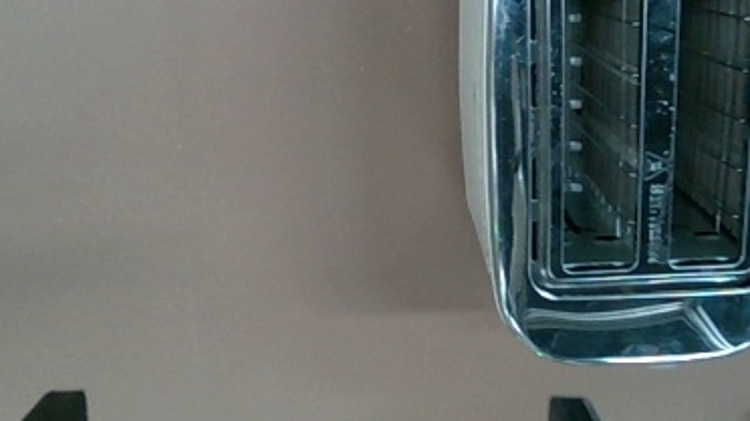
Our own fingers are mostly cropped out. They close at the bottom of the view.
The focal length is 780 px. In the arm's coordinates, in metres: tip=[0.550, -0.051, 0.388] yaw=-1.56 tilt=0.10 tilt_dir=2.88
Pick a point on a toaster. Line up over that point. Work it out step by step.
Toaster: at (654, 107)
Where the gripper would land: (370, 96)
Gap right in the image: about 0.136 m
Gap up in the image: about 0.026 m
Image right, in the arm's axes = (cos(yaw), sin(yaw)) = (cos(-1.56), sin(-1.56)) = (0.011, -1.000)
Image up, in the arm's axes = (-sin(yaw), cos(yaw)) = (1.000, 0.011)
Move = gap right * image right + gap up * image up = 0.136 * (0.011, -1.000) + 0.026 * (1.000, 0.011) = (0.027, -0.136) m
New position = tip + move = (0.550, -0.051) + (0.027, -0.136) = (0.577, -0.187) m
Length of the move = sqrt(0.027^2 + (-0.136)^2) = 0.139 m
Lined up already (within 0.02 m)? 0.139 >= 0.02, so no
